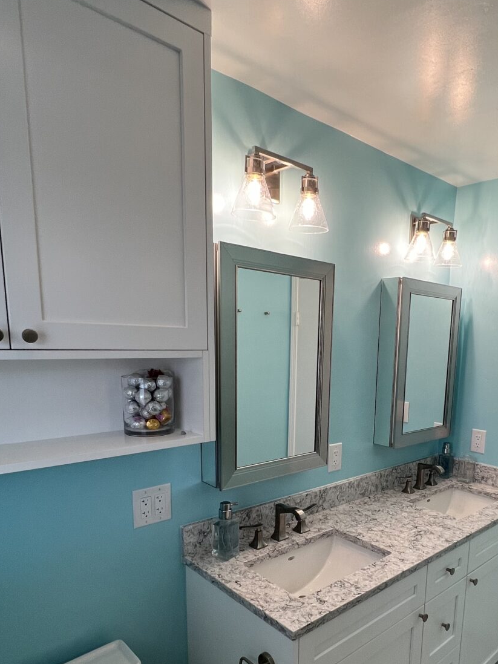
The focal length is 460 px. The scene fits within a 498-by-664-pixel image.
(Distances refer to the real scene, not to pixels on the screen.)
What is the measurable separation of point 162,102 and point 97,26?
0.17 meters

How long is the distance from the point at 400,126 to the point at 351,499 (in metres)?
1.53

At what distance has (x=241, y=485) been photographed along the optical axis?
1502 mm

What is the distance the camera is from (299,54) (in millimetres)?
1503

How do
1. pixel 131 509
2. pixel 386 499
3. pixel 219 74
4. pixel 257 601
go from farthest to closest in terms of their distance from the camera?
1. pixel 386 499
2. pixel 219 74
3. pixel 131 509
4. pixel 257 601

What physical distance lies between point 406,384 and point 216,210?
3.71ft

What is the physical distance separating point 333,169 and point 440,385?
1140 mm

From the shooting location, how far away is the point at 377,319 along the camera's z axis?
208cm

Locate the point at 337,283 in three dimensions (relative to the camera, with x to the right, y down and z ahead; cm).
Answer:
(38, -18, 193)

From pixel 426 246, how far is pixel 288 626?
176cm

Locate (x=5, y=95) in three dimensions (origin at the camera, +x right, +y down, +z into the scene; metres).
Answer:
(-0.44, -0.42, 1.06)

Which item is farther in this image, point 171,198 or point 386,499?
point 386,499

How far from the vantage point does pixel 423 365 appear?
2.15 meters

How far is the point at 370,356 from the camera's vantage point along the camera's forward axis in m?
2.04

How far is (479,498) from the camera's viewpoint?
6.69 ft

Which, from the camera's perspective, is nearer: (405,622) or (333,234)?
(405,622)

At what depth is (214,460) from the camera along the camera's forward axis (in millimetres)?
1488

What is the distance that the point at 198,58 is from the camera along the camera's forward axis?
1.32m

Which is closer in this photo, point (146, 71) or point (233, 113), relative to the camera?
point (146, 71)

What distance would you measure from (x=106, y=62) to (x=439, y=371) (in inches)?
71.0

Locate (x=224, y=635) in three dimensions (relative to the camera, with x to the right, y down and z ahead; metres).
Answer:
(-0.08, 0.94, 1.27)

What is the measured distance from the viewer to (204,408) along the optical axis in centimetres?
130

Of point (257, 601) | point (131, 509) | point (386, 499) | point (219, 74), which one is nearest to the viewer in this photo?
point (257, 601)
